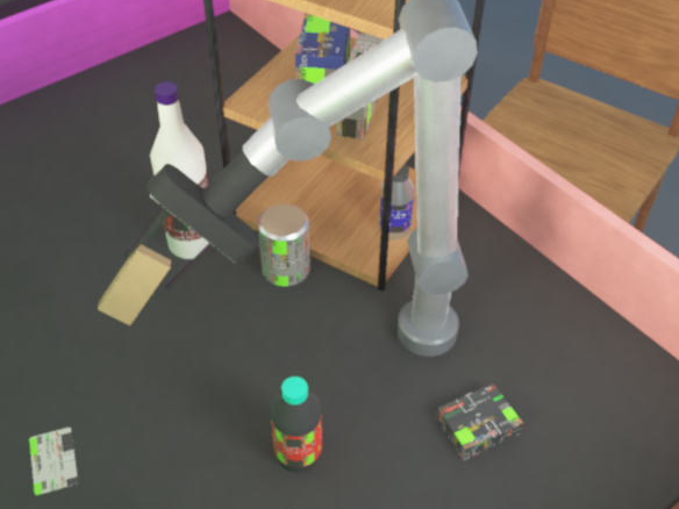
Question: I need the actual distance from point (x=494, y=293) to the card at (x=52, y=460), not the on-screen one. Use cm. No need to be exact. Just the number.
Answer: 67

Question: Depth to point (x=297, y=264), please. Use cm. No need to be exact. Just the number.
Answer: 129

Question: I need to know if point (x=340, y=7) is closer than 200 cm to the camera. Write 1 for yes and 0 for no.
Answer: 1

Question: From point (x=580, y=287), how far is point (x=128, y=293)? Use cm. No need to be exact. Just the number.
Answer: 67

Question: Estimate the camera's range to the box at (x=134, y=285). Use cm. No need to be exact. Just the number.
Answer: 108

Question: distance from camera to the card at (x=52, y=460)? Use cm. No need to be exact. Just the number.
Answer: 112

